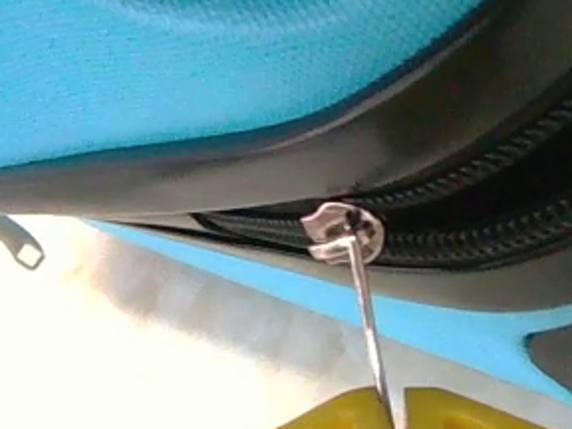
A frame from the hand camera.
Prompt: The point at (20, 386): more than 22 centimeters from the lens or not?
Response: yes

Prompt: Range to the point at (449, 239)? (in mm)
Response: 86 millimeters

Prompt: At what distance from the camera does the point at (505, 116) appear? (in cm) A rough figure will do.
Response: 7 centimeters

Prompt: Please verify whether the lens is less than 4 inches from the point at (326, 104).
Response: yes

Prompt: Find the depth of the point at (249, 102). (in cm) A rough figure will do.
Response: 8 centimeters

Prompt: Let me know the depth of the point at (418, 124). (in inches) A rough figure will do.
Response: 3 inches

